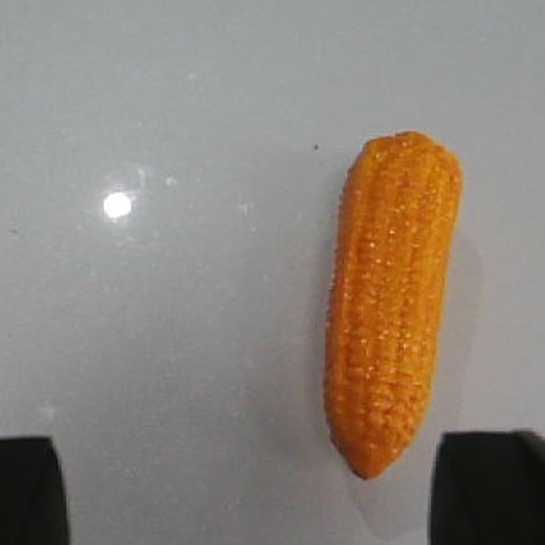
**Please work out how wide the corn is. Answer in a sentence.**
Width-wise, the corn comes in at 42 mm.

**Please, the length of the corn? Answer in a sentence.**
Judging from the image, the corn is about 134 mm long.

